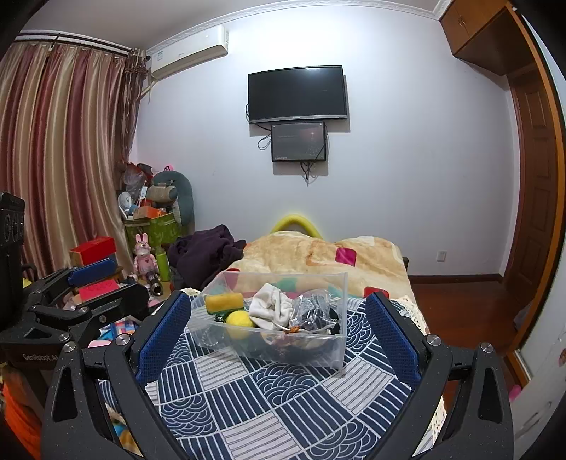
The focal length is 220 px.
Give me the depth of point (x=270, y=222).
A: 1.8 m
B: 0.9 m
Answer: A
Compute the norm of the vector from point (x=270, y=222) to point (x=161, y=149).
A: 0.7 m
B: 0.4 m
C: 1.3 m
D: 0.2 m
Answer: C
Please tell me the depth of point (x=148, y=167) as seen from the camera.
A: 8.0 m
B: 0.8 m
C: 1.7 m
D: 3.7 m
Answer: C
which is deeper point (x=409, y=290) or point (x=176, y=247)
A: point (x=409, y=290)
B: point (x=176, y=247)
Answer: B
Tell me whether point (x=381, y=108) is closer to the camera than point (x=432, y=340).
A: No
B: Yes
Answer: A
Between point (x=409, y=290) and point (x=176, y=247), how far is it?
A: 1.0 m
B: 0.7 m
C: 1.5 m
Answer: A
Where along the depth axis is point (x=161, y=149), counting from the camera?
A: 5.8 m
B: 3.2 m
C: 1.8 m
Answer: C
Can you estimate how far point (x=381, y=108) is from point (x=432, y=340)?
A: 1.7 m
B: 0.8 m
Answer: A
